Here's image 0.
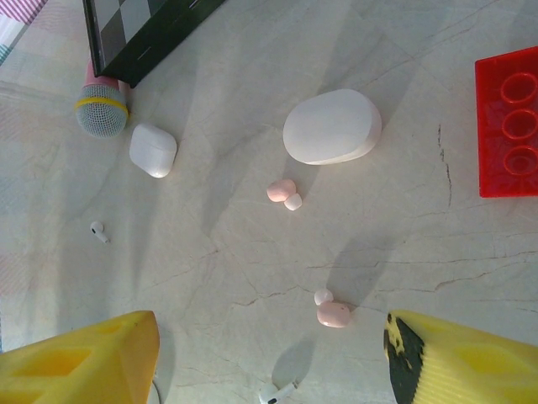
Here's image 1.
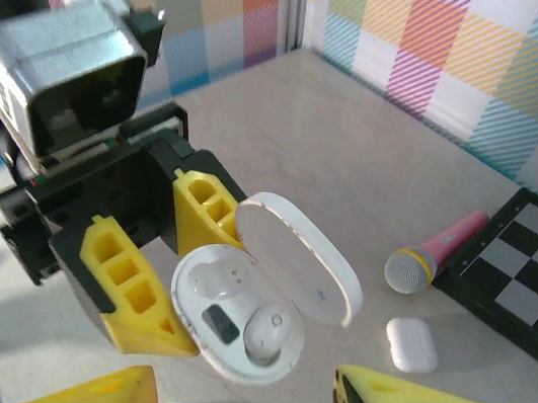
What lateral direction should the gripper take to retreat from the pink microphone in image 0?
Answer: right
